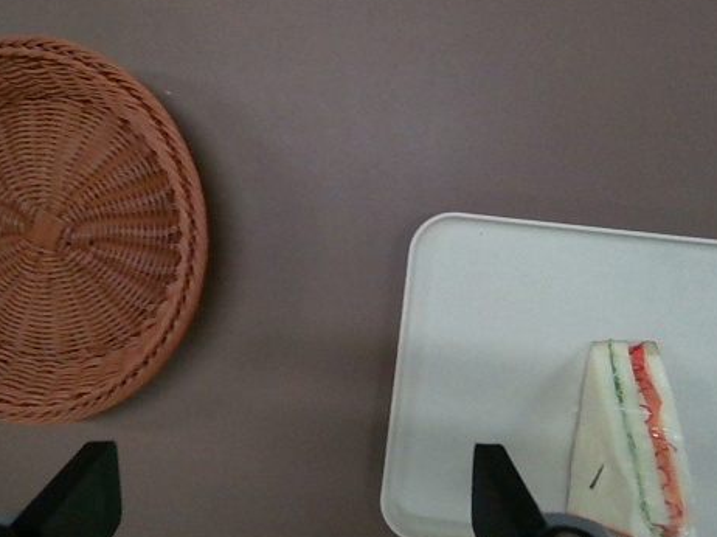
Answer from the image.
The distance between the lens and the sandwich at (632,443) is 412 mm.
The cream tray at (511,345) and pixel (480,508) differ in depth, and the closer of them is pixel (480,508).
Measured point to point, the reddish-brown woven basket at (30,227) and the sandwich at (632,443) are 485 mm apart.
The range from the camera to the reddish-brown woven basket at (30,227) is 486 mm.
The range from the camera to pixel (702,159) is 451 mm.
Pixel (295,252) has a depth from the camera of 483 mm.
